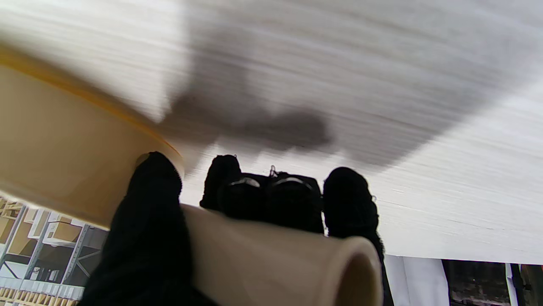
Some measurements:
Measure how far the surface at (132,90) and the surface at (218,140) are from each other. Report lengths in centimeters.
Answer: My estimate is 4.8 cm.
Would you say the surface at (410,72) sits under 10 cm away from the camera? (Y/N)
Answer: Y.
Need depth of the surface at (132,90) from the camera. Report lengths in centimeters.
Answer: Around 10.0 cm.
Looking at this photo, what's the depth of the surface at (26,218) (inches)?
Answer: 28.0 in.
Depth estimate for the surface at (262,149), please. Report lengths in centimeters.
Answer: Somewhere near 13.2 cm.
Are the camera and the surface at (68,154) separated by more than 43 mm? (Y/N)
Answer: Y.
